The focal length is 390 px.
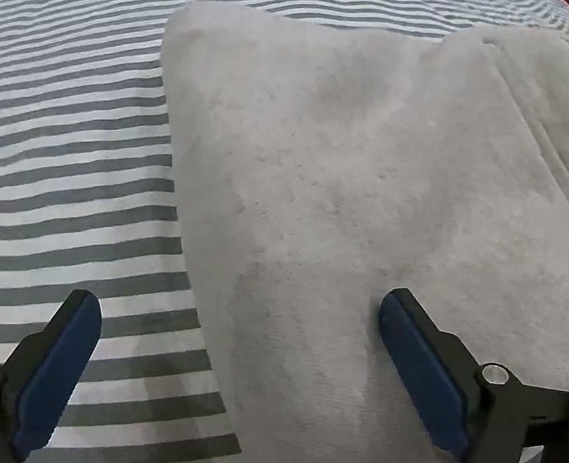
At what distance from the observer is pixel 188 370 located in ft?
0.413

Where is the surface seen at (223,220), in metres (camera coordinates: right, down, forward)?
(-0.019, -0.004, 0.121)

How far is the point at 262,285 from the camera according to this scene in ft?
0.362

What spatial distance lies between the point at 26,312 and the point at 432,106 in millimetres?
184

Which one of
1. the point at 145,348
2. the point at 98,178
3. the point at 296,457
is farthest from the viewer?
the point at 98,178

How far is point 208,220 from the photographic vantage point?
0.124m

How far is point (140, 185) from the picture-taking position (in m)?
0.165

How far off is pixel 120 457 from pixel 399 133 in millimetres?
152

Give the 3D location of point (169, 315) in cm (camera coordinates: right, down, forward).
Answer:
(-4.1, 3.1, 13.6)

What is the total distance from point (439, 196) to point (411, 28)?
242 mm

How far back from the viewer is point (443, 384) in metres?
0.077

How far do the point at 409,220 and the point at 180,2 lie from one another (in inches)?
10.86

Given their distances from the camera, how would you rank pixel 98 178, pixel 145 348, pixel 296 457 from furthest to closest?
pixel 98 178 → pixel 145 348 → pixel 296 457

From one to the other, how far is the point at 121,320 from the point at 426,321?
10.3 cm

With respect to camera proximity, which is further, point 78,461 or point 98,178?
point 98,178

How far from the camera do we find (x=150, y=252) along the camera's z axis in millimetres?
149

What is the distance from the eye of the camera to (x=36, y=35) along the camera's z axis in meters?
0.235

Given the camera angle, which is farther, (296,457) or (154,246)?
(154,246)

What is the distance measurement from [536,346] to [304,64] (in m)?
0.139

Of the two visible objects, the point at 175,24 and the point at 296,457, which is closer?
the point at 296,457

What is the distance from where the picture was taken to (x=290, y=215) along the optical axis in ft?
0.393

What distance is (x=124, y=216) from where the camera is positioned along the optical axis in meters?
0.155

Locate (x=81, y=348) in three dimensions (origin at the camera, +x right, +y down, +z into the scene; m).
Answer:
(-0.052, 0.033, 0.089)
